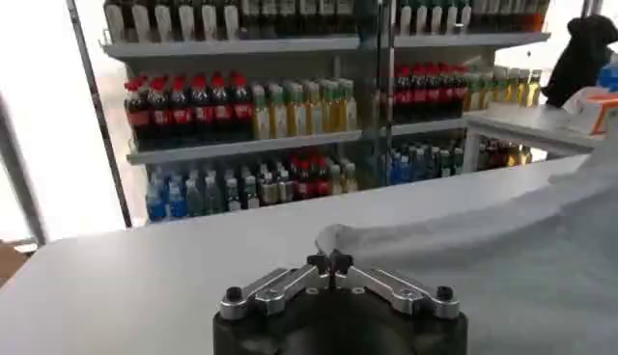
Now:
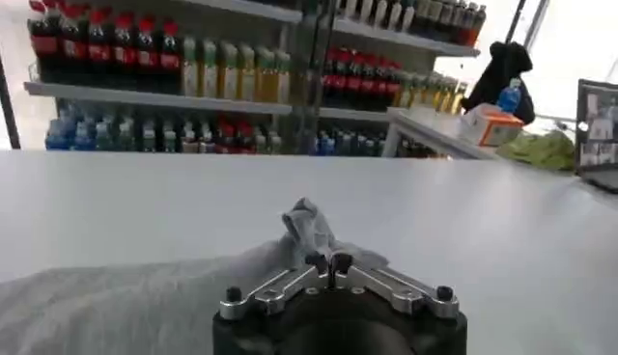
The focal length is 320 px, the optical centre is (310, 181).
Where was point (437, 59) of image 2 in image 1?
[499, 52]
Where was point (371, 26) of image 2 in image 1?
[428, 35]
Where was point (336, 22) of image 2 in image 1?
[394, 39]
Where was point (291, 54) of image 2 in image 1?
[353, 80]
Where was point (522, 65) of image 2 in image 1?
[607, 36]
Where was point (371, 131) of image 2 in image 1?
[442, 140]
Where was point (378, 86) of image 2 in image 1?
[445, 93]
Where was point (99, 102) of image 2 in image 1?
[186, 161]
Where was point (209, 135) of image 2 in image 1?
[285, 173]
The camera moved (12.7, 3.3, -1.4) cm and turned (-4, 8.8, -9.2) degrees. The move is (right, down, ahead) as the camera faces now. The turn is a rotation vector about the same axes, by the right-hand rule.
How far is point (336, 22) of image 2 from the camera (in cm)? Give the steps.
In image 1: (394, 39)
Lens distortion: small
With the camera's turn undone = (394, 39) rotated by (4, -8.8, 9.2) degrees = (368, 28)
Shift in x = 368 - 336 = 32 px
Pixels from centre = 368 - 310 = 58 px
Depth = (focal length * move right - pixels from centre * move ahead) / shift = (320 * 12.7 - 58 * (-1.4)) / 32 = (4064 - (-81.2)) / 32 = 4145.2 / 32 = 129.5 cm
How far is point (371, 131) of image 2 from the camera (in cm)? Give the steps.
In image 1: (442, 140)
Lens distortion: small
With the camera's turn undone = (442, 140) rotated by (4, -8.8, 9.2) degrees = (395, 137)
Shift in x = 395 - 371 = 24 px
Pixels from centre = 395 - 310 = 85 px
Depth = (focal length * move right - pixels from centre * move ahead) / shift = (320 * 12.7 - 85 * (-1.4)) / 24 = (4064 - (-119)) / 24 = 4183 / 24 = 174.3 cm
